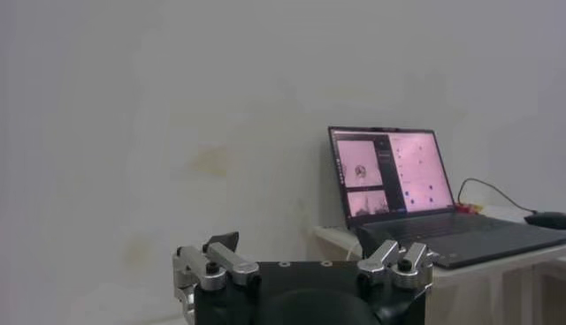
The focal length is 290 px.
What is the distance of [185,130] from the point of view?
63.1 centimetres

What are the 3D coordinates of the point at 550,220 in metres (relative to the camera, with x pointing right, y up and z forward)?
(0.684, -0.135, 0.744)

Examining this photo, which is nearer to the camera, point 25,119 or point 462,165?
point 25,119

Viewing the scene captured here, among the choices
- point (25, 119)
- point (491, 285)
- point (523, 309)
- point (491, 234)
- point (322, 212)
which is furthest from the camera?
point (491, 285)

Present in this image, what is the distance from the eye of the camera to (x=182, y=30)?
62.6 centimetres

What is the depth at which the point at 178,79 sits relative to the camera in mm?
624

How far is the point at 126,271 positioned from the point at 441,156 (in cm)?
93.0

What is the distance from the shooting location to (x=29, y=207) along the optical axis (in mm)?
523

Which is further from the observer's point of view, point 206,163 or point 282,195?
point 282,195

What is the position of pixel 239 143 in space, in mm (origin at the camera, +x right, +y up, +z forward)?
(-107, 57, 678)

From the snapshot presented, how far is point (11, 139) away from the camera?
0.512 metres

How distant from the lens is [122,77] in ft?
1.907

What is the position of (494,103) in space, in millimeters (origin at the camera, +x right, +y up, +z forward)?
(756, 232, 1041)

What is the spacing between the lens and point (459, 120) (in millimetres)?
966

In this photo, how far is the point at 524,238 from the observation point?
551mm

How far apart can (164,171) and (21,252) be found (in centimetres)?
27.9

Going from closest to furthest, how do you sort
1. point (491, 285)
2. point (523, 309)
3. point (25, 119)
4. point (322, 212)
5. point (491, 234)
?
point (25, 119)
point (491, 234)
point (322, 212)
point (523, 309)
point (491, 285)

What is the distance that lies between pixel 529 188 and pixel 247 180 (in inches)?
44.67

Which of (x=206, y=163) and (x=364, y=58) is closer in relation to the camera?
(x=206, y=163)

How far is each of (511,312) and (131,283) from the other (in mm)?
1193

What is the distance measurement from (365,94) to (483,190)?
57.6 centimetres

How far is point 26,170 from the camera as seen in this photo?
1.711ft

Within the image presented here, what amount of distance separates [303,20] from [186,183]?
499mm
